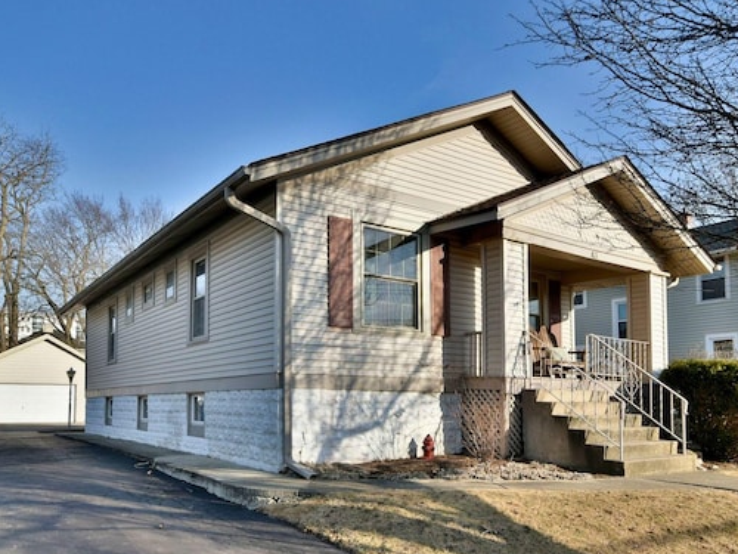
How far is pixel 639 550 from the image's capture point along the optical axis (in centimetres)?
628

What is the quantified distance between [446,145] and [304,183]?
292 centimetres

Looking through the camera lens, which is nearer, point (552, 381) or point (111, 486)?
point (111, 486)

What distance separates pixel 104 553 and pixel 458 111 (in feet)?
26.7

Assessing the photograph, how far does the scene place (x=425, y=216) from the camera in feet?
37.2

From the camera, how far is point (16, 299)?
43210mm

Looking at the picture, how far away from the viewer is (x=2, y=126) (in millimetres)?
38785

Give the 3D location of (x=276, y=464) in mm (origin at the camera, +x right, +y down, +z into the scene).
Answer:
(-1206, 2451, 9446)

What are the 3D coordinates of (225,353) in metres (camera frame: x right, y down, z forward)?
(-2.27, 1.21, 11.39)

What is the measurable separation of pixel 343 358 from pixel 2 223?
120 feet

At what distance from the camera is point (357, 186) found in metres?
10.7

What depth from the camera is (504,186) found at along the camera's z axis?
41.7ft

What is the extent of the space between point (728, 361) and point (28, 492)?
34.3 feet

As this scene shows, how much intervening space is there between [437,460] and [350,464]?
130 cm

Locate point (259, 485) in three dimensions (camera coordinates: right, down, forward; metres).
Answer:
(-1.26, 2.38, 8.26)

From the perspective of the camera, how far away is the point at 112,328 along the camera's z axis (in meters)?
19.0

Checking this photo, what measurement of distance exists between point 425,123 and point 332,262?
8.65ft

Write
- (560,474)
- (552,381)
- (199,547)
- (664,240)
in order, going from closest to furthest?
(199,547)
(560,474)
(552,381)
(664,240)

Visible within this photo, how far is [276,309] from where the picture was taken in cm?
973

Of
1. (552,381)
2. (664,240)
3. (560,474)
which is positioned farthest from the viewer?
(664,240)

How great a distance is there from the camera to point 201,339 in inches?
484

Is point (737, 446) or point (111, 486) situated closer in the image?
point (111, 486)
